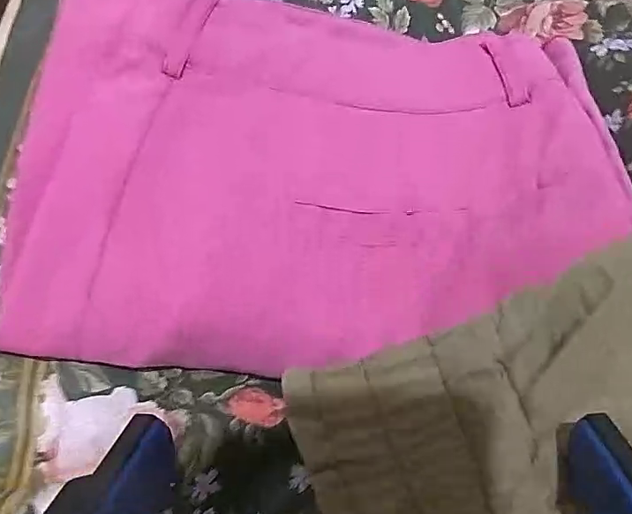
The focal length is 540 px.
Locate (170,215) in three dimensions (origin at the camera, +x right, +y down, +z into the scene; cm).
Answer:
(-5.2, -1.5, 18.9)

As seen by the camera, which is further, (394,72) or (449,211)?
(394,72)

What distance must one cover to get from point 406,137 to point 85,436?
0.168 m

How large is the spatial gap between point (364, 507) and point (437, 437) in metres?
0.022

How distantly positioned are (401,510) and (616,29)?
9.80 inches

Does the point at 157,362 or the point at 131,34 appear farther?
the point at 131,34

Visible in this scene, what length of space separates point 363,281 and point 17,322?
128 millimetres

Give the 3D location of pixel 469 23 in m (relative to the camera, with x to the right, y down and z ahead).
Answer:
(0.085, -0.134, 0.281)

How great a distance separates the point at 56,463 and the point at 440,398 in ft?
0.423

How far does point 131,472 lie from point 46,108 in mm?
170

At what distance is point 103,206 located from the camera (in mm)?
188

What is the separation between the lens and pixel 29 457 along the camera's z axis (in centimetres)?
15.9

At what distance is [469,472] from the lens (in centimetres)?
10.3

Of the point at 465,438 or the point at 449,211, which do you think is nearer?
the point at 465,438

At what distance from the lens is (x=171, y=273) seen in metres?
0.184

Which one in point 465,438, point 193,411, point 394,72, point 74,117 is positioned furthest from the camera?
point 394,72

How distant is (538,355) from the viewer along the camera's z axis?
110 millimetres

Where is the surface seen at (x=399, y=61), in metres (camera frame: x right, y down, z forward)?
(0.038, -0.092, 0.241)

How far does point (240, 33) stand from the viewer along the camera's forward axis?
0.220 meters

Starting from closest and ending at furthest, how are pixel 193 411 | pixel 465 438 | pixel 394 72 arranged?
pixel 465 438
pixel 193 411
pixel 394 72

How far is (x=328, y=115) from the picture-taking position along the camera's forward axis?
0.217 metres

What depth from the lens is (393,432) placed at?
0.362 feet

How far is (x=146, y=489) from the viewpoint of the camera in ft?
0.307
